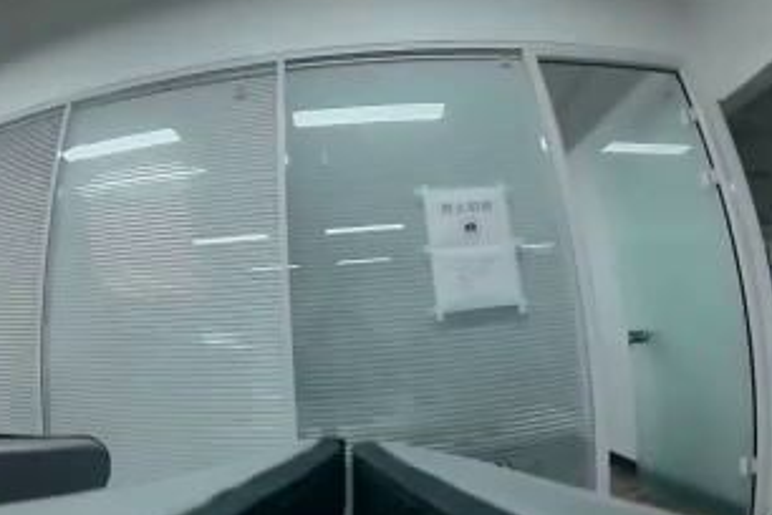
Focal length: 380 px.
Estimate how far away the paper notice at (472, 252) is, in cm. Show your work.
Real size: about 46.5 cm
Edge pixels: (466, 188), (479, 308)
Size in the image = sqrt((479 - 466)^2 + (308 - 188)^2) = 121 px
Depth = focal length * real size / size in the image = 380 * 46.5 / 121 = 146.0 cm
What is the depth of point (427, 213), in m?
1.428
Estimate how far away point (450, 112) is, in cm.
151.4
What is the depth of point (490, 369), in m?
1.313
